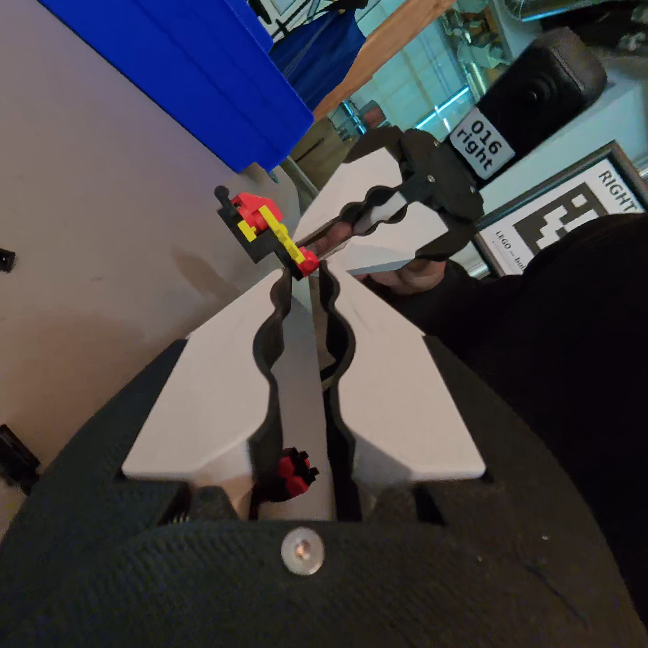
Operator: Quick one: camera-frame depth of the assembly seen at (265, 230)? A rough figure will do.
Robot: 14 cm, roughly.
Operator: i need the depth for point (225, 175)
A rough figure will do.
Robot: The camera is 35 cm from point (225, 175).
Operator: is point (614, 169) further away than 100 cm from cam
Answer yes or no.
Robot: No.
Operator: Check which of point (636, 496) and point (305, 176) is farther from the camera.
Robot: Point (305, 176) is further away.
